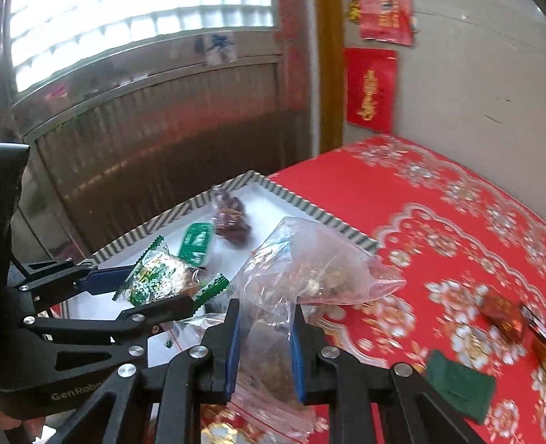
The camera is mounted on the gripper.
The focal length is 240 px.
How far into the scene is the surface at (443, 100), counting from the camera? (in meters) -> I'd say 0.441 meters.
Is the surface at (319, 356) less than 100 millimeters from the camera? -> Yes.
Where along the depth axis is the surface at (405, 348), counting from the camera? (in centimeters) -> Somewhere near 17.6 centimeters.
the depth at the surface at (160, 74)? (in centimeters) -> Estimated at 38.2 centimeters.
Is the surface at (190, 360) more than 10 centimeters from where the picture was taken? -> No.
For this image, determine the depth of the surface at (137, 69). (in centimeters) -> Looks like 34.7 centimeters.
